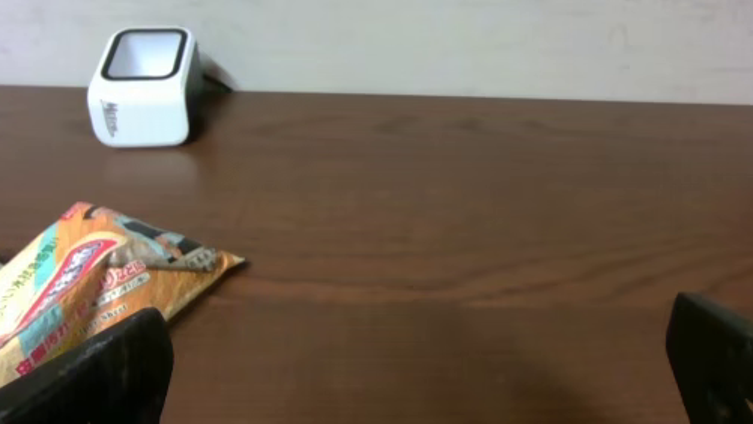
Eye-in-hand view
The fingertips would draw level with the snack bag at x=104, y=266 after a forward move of 157 mm.
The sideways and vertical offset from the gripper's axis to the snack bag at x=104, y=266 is 176 mm to the left and 96 mm down.
